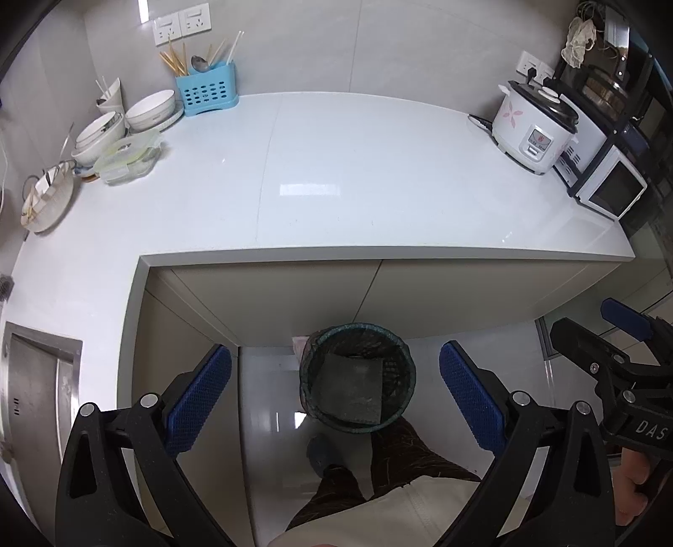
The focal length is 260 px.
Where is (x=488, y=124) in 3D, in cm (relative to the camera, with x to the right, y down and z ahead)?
(47.3, -46.5, 58.6)

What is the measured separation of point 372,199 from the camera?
1.353 ft

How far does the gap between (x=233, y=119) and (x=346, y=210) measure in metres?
0.409

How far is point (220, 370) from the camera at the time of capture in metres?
0.099

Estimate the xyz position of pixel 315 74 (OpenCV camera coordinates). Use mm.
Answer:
(-51, -556, 555)

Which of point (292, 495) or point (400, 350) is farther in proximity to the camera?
point (292, 495)

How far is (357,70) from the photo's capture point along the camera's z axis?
0.548 m

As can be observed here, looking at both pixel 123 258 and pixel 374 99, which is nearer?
pixel 123 258

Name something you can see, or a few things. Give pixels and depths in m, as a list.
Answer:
- blue utensil holder (206, 94): 0.490 m
- cabinet doors (462, 290): 0.602 m
- white countertop (358, 177): 0.435 m
- rice cooker (532, 126): 0.428 m
- lidded container (128, 156): 0.363 m
- trash can (358, 381): 0.671 m

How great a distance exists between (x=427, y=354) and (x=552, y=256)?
2.642 ft

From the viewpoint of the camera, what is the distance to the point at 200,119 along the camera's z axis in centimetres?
52.4

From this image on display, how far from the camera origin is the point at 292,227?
37.4cm

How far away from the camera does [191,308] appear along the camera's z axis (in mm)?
573

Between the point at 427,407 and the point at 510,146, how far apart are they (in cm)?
106.9

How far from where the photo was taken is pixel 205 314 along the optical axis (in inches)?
24.59

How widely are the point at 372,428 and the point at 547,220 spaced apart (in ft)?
2.145

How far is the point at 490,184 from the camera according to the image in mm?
479
